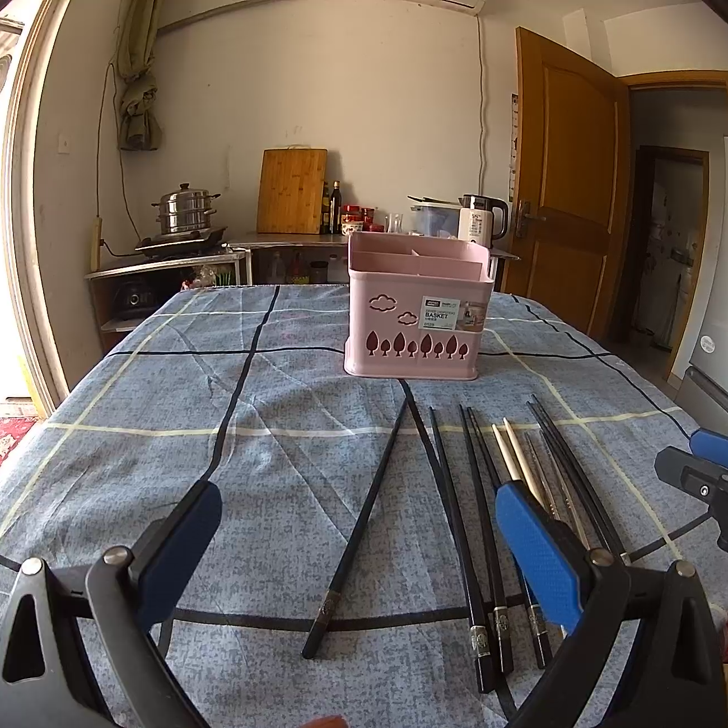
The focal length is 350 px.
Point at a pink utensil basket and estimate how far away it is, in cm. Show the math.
Location: (414, 313)
Edges: (349, 304), (487, 309)
Apparent size = √((487 − 349)² + (309 − 304)²) = 138 px
Real size ≈ 13.7 cm
Distance = focal length × real size ÷ apparent size = 350 × 13.7 ÷ 138 = 34.7 cm
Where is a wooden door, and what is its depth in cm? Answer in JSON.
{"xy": [563, 179], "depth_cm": 118.8}
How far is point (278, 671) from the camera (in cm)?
11.2
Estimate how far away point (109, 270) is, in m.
1.073
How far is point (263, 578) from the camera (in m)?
0.156
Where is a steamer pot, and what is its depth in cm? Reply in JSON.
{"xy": [185, 210], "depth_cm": 115.2}
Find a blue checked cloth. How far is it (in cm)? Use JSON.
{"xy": [166, 448], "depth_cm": 23.9}
